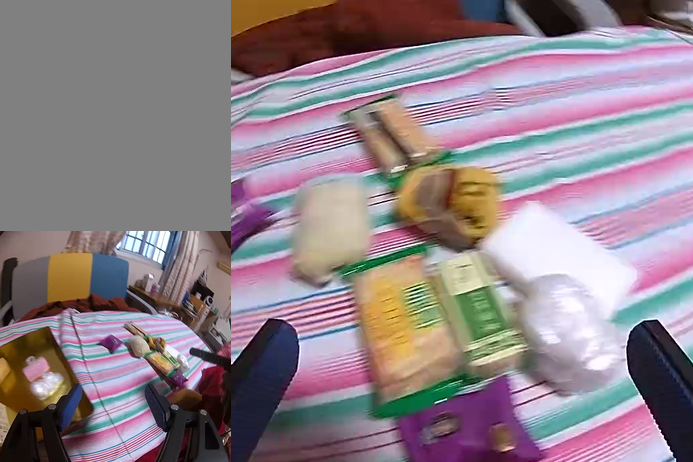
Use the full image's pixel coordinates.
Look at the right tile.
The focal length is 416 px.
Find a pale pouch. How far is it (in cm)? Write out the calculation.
Position in the image: (332, 229)
Opposite edges: (293, 231), (372, 231)
Span in pixels = 372 - 293 = 79 px
Actual span ~ 5.8 cm
Depth = focal length * actual span / span in pixels = 416 * 5.8 / 79 = 30.5 cm
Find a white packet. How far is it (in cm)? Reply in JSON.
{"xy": [559, 253], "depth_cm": 28.2}
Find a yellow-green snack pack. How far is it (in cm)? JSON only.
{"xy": [406, 331], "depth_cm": 23.9}
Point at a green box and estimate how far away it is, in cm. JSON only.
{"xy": [481, 314], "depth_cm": 24.2}
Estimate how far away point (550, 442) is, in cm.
20.5
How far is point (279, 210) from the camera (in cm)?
32.9
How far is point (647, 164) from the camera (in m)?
0.353
